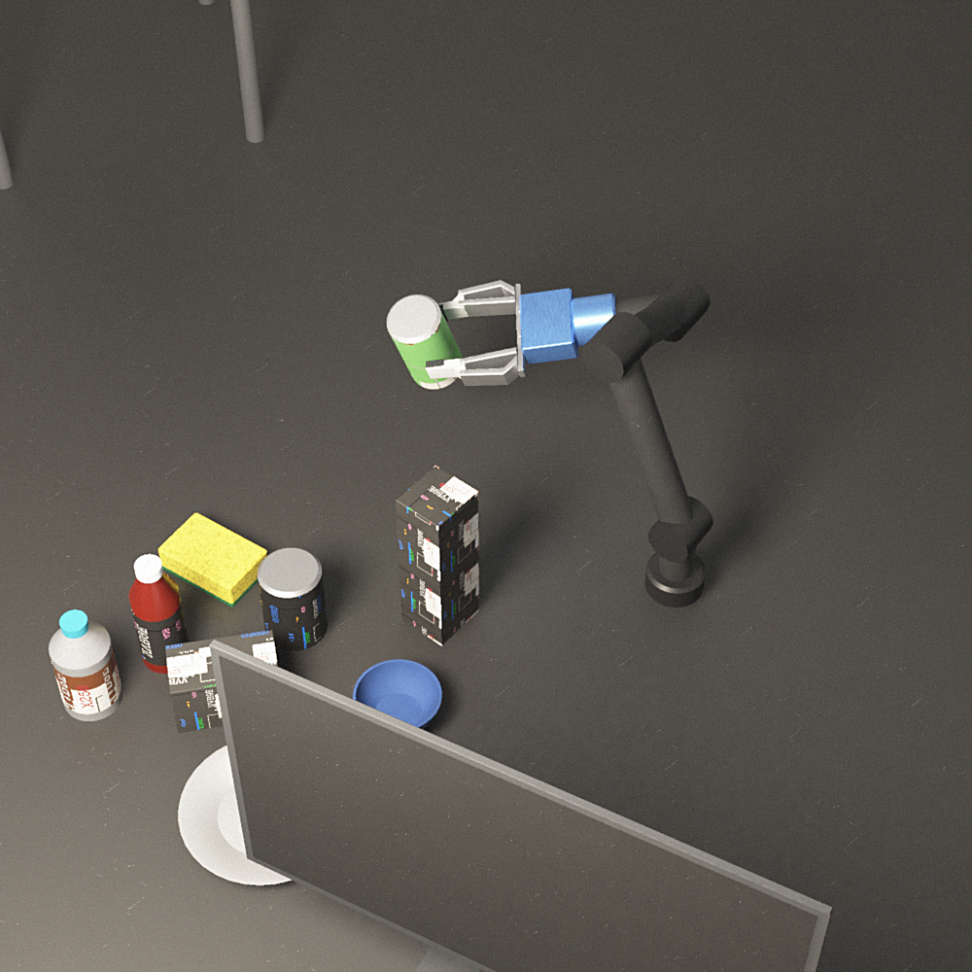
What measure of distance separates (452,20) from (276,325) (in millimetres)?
758

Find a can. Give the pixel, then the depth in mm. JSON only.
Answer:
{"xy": [293, 599], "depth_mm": 2169}

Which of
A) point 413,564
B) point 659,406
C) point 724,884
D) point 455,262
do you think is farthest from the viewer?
point 455,262

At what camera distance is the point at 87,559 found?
234.2 centimetres

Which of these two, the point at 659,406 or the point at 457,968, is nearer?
the point at 457,968

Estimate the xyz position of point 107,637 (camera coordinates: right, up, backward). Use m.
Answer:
(-0.423, -0.169, -2.133)

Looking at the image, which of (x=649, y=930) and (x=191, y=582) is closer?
(x=649, y=930)

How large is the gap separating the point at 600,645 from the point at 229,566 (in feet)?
1.484

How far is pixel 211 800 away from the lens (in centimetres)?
210.0

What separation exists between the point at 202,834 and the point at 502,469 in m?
0.636

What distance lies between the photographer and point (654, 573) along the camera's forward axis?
2.280 m

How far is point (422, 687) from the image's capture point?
2194 millimetres

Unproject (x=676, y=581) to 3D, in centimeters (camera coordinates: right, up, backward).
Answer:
(22.6, -11.4, -227.2)

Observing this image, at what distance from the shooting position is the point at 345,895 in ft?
6.104

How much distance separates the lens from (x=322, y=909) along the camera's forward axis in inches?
79.48

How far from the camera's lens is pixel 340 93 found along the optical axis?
297.4 cm

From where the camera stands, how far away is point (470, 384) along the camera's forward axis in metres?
2.266

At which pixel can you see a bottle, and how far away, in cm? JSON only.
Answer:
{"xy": [86, 668], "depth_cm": 210.8}

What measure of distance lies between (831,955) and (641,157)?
1.327 meters
